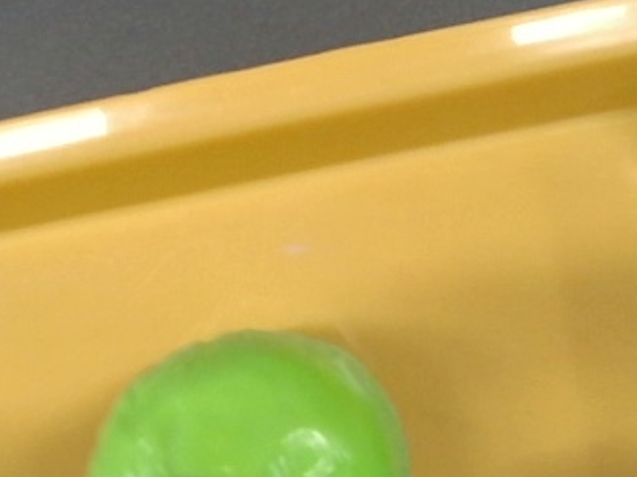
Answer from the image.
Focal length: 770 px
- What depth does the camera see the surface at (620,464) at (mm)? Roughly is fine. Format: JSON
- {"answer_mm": 207}
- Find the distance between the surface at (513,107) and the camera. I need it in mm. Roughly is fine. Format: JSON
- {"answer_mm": 196}
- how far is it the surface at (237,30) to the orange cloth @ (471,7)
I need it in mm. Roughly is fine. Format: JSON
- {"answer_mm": null}
